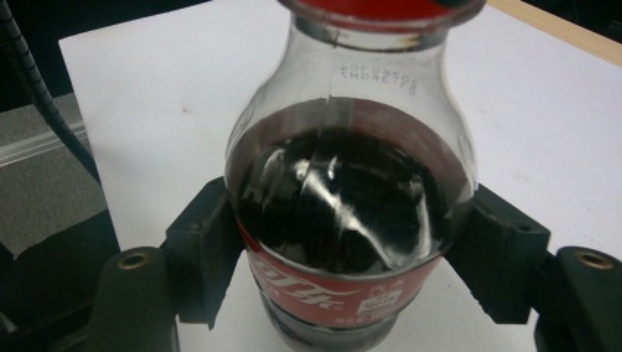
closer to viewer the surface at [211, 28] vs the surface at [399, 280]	the surface at [399, 280]
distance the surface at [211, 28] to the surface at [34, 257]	11.6 in
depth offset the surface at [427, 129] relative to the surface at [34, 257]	-8.3 in
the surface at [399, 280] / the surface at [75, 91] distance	14.1 in
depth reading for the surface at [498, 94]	11.9 in
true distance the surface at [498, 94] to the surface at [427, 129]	11.5 in
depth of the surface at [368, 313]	3.2 in
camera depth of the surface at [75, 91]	12.1 in
